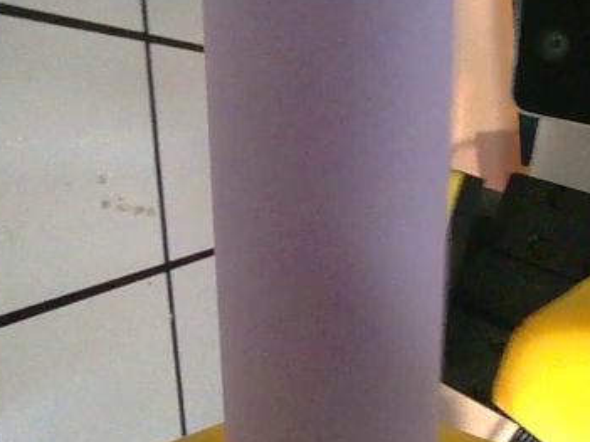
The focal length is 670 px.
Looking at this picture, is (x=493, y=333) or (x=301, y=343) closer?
(x=301, y=343)

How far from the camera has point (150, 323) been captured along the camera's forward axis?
0.29 m

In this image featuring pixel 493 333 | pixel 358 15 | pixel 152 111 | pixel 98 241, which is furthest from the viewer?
pixel 152 111

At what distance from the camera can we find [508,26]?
0.67 m

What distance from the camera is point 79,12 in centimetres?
25.2

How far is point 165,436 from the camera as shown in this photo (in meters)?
0.29

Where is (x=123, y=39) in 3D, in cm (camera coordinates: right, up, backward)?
(-7.0, 7.5, -27.5)

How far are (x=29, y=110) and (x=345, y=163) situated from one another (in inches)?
8.18

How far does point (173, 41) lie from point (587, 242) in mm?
207

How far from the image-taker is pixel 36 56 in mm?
232

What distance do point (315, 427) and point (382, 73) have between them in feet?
0.09

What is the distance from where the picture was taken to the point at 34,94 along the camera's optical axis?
23.1 centimetres

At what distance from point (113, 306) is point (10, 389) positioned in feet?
0.18

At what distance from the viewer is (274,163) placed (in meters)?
0.05

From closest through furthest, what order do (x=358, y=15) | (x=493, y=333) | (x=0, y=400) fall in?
(x=358, y=15), (x=493, y=333), (x=0, y=400)

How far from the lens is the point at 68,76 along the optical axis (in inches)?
9.66

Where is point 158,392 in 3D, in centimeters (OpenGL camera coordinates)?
(-5.9, -7.4, -29.1)

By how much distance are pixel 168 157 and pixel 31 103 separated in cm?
8.1

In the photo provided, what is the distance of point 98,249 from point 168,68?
9.4cm

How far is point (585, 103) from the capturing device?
0.18 meters

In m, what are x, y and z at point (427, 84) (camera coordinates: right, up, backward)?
(0.010, 0.010, -0.047)

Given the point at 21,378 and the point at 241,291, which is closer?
the point at 241,291

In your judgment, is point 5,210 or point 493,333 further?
point 5,210
